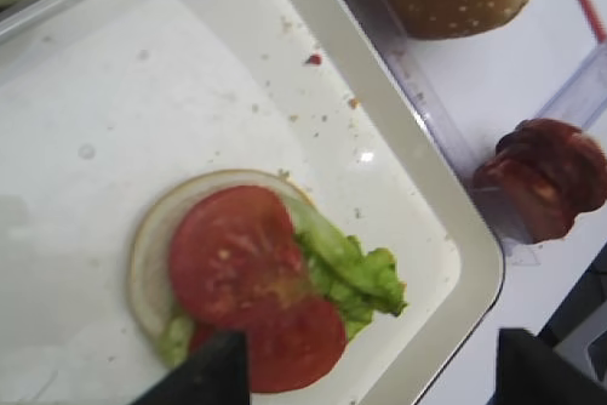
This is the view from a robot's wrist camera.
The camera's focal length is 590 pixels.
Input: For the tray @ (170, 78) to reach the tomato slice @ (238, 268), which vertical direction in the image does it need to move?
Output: down
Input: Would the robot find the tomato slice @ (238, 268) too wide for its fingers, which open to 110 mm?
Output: no
